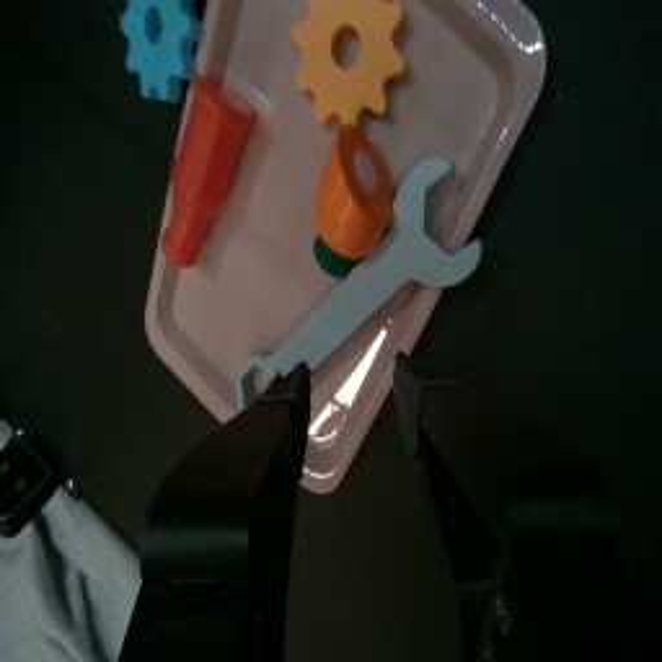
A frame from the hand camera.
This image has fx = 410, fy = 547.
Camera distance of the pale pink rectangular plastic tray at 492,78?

Approximately 17.5 centimetres

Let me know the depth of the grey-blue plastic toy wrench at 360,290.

Approximately 20.7 centimetres

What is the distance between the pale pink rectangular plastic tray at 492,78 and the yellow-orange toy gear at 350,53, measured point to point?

Approximately 6.4 centimetres

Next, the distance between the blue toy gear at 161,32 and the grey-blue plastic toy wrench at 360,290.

Approximately 14.1 centimetres

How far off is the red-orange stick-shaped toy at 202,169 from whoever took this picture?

Approximately 20.3 centimetres

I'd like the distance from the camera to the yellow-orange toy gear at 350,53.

Approximately 18.8 centimetres

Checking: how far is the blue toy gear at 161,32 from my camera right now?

Approximately 20.5 centimetres

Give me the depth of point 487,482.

Approximately 7.8 centimetres

